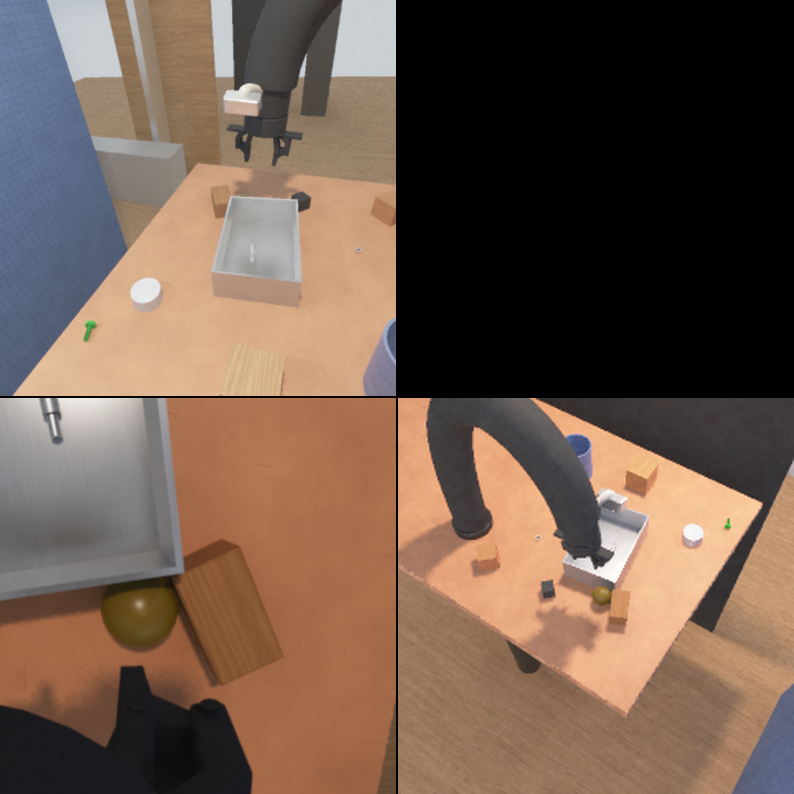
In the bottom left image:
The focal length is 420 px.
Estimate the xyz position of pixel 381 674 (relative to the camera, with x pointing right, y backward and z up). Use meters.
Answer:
(0.111, -0.276, -0.050)

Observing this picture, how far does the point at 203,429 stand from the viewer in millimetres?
216

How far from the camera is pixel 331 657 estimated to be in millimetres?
266

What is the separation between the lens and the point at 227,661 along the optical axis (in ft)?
0.696

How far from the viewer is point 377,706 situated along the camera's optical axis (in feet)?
0.926

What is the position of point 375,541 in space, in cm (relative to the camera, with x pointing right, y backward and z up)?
(9.8, -25.3, 3.1)

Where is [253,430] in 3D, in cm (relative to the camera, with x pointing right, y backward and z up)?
(2.7, -22.2, 8.5)

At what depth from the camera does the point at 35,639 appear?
0.223m

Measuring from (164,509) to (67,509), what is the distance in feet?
0.184

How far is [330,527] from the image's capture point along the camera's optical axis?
0.245 meters

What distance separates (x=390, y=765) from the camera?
146.3 cm

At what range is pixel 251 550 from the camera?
0.238m

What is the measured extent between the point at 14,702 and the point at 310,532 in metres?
0.194

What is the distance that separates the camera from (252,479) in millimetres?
228
